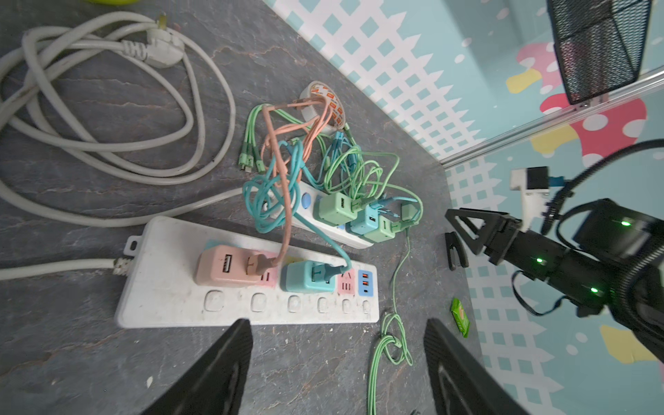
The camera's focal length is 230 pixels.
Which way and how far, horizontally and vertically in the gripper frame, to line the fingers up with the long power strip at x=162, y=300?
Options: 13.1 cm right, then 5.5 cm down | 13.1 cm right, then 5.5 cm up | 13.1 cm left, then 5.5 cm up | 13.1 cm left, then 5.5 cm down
13.1 cm left, then 5.5 cm down
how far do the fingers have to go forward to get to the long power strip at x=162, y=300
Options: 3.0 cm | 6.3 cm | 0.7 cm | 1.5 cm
6.3 cm
